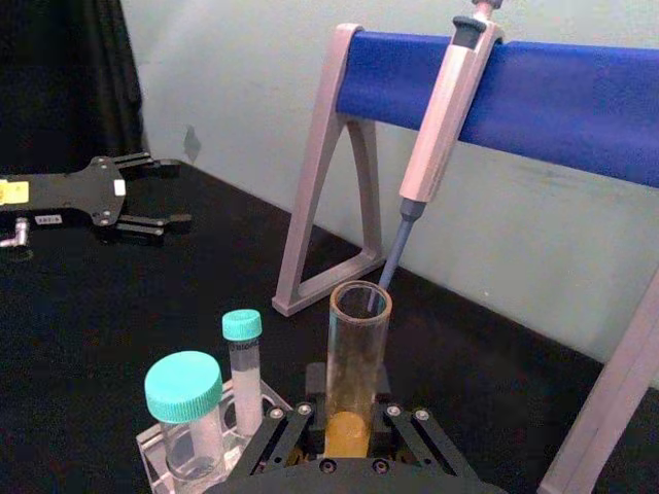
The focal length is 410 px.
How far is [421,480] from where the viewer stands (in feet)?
0.31

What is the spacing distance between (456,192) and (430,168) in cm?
17.5

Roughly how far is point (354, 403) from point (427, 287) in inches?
14.44

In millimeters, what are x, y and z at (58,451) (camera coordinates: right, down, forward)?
(-190, 145, 284)

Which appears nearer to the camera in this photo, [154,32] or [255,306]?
[255,306]

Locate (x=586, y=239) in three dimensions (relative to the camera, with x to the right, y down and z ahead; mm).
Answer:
(232, -7, 359)

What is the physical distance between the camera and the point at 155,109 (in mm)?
856

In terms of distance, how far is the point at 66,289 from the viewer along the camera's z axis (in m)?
0.45

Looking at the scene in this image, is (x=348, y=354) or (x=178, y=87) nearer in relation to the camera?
(x=348, y=354)

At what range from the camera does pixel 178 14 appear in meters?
0.69

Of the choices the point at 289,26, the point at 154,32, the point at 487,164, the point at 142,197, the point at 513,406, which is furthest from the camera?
the point at 154,32

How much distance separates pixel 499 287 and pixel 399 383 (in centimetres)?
16.7

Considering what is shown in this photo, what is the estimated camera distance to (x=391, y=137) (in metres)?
0.47

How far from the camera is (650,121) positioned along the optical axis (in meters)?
0.21

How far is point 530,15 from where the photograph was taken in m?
0.33

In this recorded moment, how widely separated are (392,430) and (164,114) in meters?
0.86

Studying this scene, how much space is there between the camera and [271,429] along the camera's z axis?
12.8 centimetres

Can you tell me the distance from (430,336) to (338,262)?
16.4cm

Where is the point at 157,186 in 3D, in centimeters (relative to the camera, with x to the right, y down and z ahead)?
(-30.6, -10.9, 72.7)

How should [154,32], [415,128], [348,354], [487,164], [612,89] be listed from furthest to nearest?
[154,32] > [487,164] > [415,128] > [612,89] > [348,354]

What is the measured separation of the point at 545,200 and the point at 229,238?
39.1cm

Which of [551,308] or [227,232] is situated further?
[227,232]

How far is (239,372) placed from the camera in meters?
0.22
